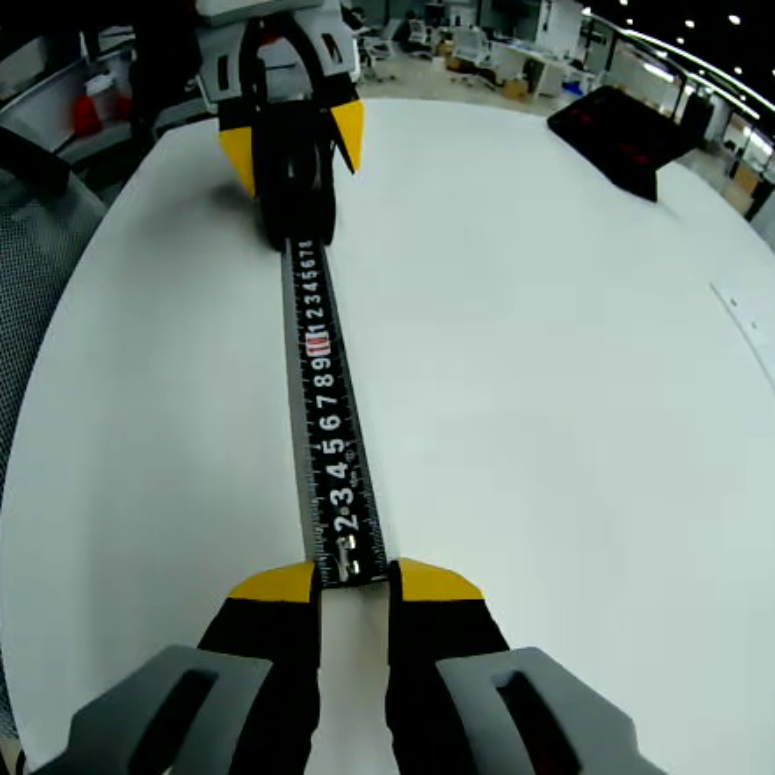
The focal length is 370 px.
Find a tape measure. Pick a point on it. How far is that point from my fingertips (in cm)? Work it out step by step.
Where the fingertips would meet: at (365, 550), depth ≈ 12.5 cm
Tape measure: at (345, 536), depth ≈ 12.1 cm
Ahead = object depth - fingertip depth = 12.1 - 12.5 = -0.4 cm
Right of the fingertips ≈ -0.7 cm
Down from the fingertips ≈ -0.8 cm
Total distance = √(ahead² + right² + down²) = √((-0.4)² + (-0.7)² + (-0.8)²) = 1.1 cm
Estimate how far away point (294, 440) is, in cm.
14.9
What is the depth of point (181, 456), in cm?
14.5
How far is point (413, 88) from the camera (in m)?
2.573
